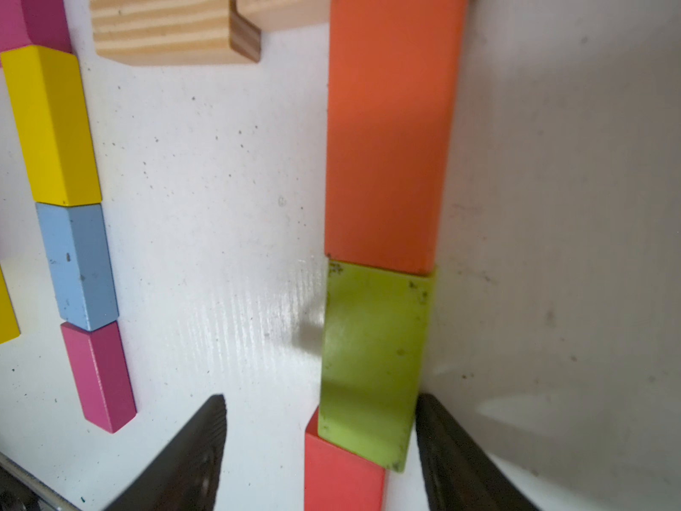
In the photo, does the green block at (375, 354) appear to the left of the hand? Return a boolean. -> false
